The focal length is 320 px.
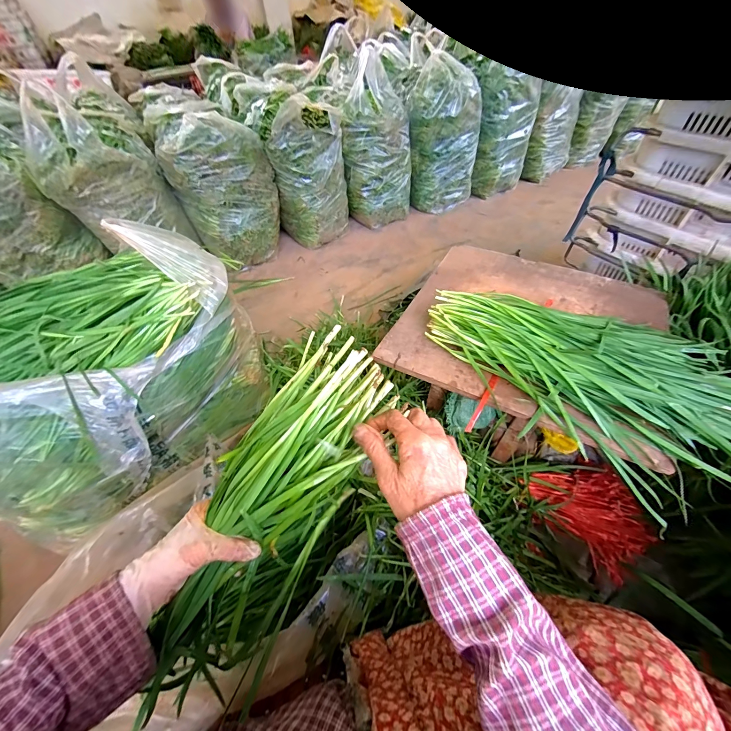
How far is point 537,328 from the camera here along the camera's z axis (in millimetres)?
488

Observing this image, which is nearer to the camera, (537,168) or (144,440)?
(144,440)

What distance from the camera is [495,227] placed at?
5.056 ft

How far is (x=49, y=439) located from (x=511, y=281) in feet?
2.80

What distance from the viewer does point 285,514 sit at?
32.8 centimetres

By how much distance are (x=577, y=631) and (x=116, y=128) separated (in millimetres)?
1764

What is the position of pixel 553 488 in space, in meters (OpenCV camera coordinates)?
(0.416, 0.272, 0.710)

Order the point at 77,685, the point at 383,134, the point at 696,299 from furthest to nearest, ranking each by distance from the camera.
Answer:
the point at 383,134 > the point at 696,299 > the point at 77,685

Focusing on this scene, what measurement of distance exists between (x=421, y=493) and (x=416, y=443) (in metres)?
0.04

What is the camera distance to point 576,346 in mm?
464

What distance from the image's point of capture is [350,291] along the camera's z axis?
125.0 centimetres

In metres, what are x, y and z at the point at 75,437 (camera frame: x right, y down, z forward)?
(-0.443, 0.111, 0.494)

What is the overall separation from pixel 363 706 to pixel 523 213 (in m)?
1.87

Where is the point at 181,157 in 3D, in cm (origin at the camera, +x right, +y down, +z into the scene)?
(-60.7, -68.5, 106.7)

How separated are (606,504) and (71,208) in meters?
1.70

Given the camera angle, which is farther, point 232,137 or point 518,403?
point 232,137

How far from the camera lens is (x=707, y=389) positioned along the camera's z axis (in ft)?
1.46

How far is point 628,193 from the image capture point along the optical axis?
2.382 feet

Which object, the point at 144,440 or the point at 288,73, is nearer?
the point at 144,440

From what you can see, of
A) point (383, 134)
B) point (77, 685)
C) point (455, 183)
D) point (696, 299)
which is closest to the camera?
point (77, 685)

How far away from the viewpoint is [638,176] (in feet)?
2.19

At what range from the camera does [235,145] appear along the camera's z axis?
1098 millimetres

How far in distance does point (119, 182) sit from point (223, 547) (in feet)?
3.94
